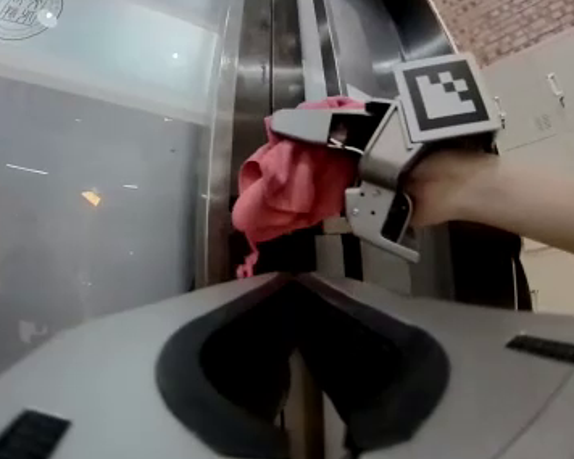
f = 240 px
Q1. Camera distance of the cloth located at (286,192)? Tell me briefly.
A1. It's about 220 mm away.

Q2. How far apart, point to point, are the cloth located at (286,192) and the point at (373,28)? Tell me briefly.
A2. Best guess: 1041 mm.

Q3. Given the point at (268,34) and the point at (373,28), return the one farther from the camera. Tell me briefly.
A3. the point at (373,28)

